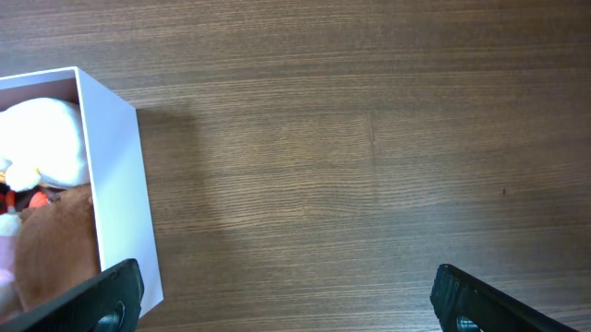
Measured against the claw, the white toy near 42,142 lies left.
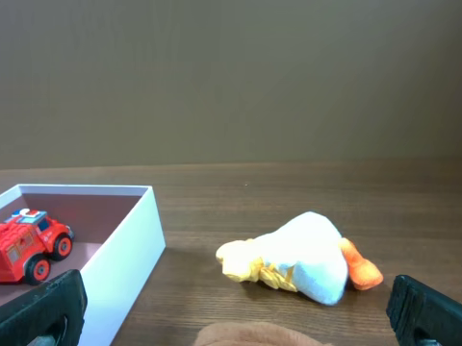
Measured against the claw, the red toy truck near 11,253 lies left.
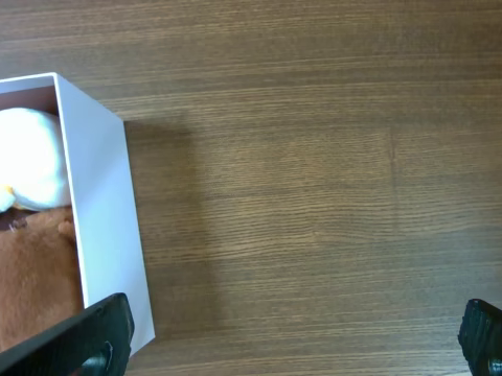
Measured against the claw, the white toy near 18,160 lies left.
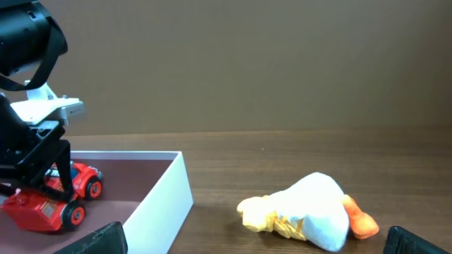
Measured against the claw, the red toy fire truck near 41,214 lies left.
